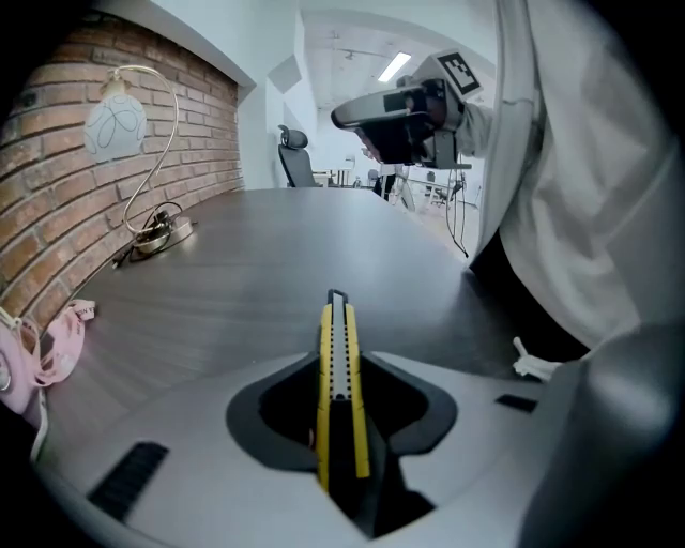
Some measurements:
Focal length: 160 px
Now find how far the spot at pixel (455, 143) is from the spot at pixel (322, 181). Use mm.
approx 2351 millimeters
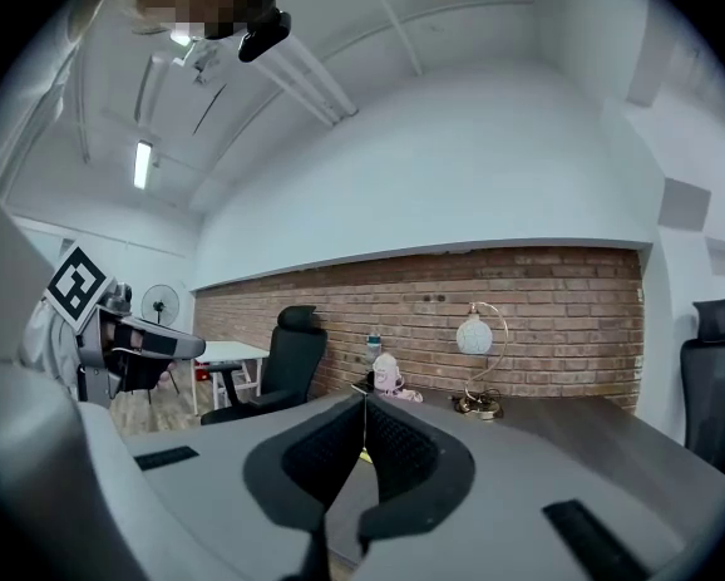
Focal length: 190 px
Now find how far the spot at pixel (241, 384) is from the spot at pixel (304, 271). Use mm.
approx 1029 millimeters
